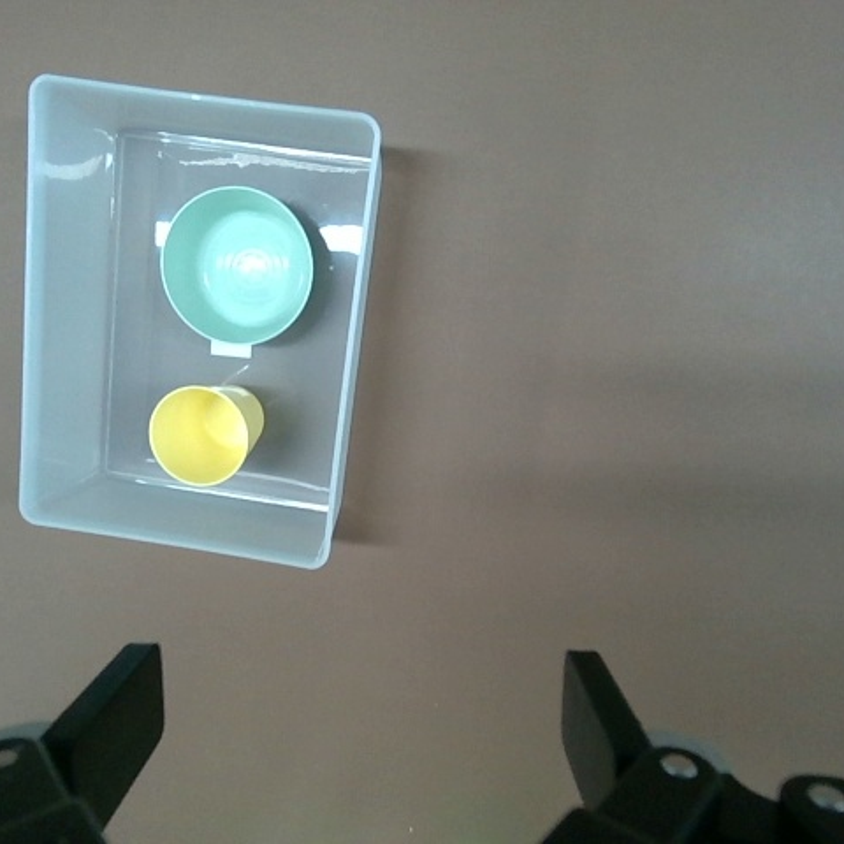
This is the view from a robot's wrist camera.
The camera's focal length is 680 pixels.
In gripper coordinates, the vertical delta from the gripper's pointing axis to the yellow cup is 2.7 cm up.
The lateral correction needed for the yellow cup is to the left.
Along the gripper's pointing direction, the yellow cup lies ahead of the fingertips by 39.5 cm.
